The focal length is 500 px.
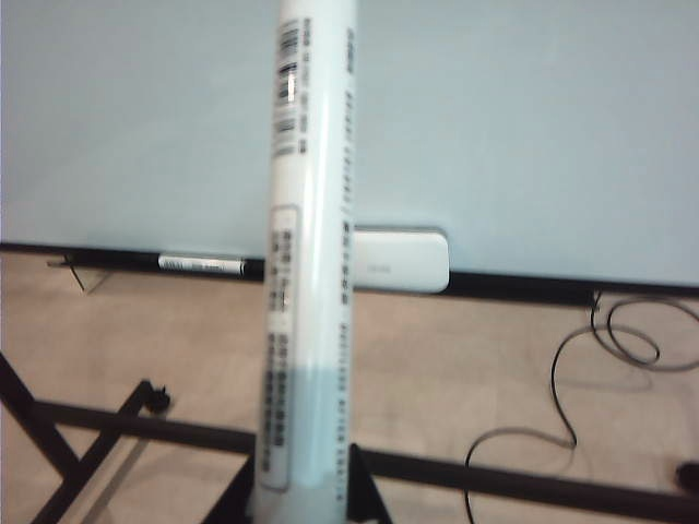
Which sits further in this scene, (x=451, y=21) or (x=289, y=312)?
(x=451, y=21)

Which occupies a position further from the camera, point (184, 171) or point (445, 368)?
point (445, 368)

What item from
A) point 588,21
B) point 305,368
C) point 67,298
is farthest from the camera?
point 67,298

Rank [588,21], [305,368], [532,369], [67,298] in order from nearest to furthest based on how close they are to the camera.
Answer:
1. [305,368]
2. [588,21]
3. [532,369]
4. [67,298]

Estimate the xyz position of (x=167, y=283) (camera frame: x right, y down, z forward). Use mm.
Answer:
(-654, 79, 1730)

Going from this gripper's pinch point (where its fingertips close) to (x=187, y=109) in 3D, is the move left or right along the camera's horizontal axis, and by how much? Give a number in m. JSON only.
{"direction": "left", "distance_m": 0.146}

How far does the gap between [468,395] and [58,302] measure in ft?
4.589

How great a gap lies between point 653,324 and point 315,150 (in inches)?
56.87

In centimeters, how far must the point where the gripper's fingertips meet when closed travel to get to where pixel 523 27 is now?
34.7

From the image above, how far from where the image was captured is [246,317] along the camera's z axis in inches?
60.29

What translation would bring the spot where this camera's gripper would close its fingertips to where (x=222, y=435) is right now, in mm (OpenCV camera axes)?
(-203, 240, 696)

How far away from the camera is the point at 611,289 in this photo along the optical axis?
44.9cm

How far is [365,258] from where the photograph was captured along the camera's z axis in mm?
470

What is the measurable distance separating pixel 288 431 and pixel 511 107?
0.364m

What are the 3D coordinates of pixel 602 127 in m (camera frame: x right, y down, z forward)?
(0.184, -0.100, 0.373)

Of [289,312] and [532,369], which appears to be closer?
[289,312]

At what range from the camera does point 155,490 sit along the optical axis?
1.085 m

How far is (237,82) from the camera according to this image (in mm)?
430

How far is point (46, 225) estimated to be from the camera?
605 mm

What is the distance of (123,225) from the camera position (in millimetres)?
569

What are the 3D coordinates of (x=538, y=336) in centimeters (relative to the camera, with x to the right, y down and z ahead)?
(47.9, 20.0, 130.2)

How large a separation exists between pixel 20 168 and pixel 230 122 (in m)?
0.285

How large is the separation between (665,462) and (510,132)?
0.912 meters

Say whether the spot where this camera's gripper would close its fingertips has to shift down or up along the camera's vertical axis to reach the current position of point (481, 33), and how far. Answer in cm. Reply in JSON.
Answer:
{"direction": "up", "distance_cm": 20.0}

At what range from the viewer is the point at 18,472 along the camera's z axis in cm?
114.0

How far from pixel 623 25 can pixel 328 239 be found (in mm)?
350

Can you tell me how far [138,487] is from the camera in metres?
1.098
